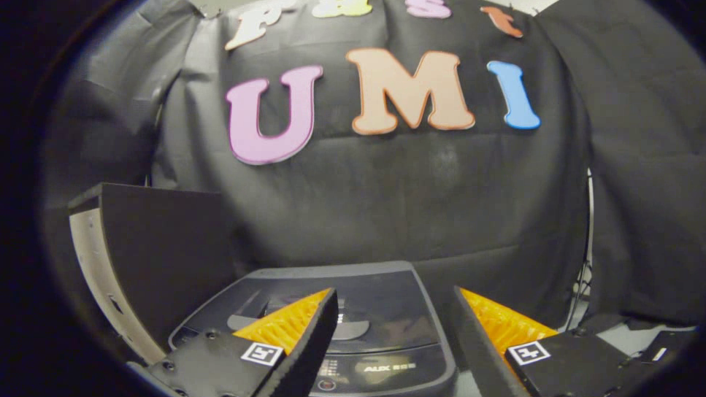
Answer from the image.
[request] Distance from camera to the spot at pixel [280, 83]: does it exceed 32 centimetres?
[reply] yes
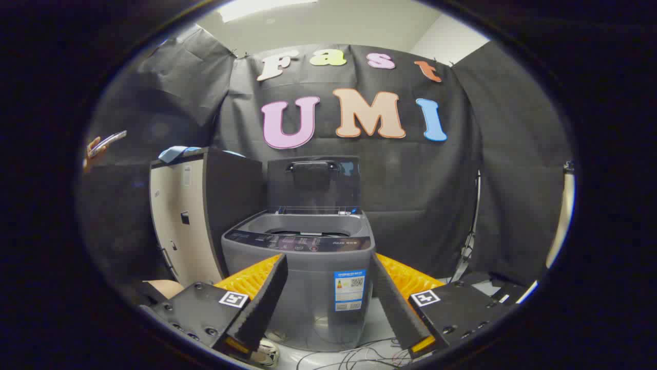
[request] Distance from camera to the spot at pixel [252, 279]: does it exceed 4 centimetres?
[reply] yes
